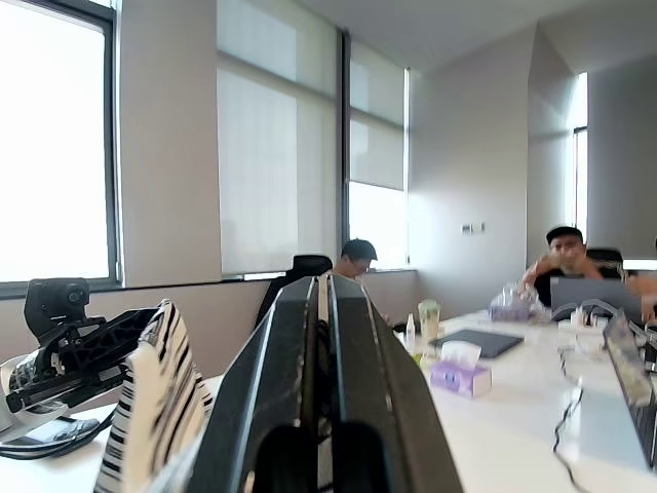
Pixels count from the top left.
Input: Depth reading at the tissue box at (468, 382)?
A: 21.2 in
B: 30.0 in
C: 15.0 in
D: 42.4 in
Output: B
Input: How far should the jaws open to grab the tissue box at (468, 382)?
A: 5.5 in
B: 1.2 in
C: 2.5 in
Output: C
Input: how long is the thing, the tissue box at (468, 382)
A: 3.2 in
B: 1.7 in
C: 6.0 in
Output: C
